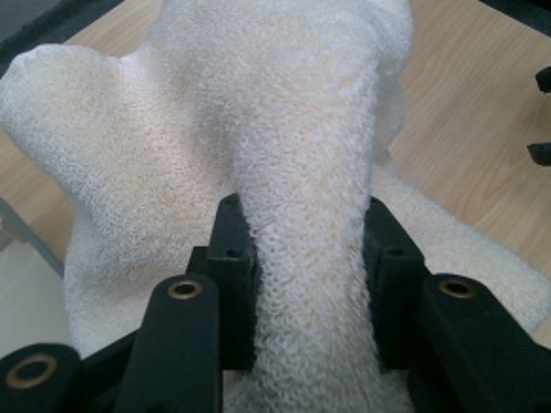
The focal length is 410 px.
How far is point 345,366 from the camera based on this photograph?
7.6 cm

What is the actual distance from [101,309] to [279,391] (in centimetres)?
7.6

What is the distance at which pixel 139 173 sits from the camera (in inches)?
4.69

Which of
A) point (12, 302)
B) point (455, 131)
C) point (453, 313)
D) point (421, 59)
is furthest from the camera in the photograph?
point (421, 59)

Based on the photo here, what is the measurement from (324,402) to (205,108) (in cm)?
8.3

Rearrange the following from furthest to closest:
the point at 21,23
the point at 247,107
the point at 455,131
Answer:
the point at 21,23, the point at 455,131, the point at 247,107

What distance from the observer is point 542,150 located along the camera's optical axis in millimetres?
356

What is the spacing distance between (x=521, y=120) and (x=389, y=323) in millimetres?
434

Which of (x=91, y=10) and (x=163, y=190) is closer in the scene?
(x=163, y=190)

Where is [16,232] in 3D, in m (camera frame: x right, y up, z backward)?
(-0.228, -0.022, -0.349)

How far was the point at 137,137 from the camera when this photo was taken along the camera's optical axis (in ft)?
0.42

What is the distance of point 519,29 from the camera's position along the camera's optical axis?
1.579 ft

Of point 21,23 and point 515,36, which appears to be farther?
point 21,23

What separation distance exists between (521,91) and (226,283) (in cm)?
47.7

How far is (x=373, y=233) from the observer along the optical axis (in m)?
0.08

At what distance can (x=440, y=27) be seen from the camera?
0.48 metres

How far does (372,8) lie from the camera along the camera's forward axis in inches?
5.55

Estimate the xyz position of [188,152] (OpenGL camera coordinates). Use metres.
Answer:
(-0.027, 0.016, -0.124)

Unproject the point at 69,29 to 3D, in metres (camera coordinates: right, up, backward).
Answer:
(-0.679, 0.582, -1.304)

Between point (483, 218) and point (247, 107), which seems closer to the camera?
point (247, 107)

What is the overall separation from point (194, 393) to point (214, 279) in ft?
0.09

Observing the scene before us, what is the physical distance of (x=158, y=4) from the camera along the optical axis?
489 millimetres
